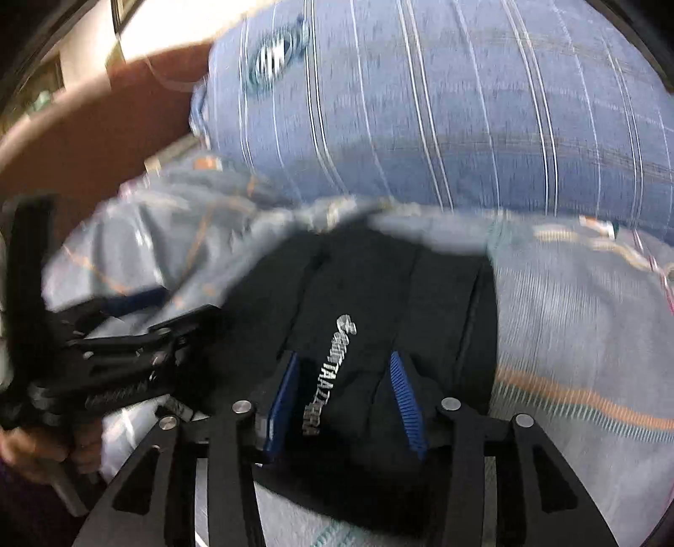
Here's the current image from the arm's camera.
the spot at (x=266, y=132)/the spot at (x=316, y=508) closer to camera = the spot at (x=316, y=508)
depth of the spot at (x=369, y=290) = 13.7 cm
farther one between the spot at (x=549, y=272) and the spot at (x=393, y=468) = the spot at (x=549, y=272)
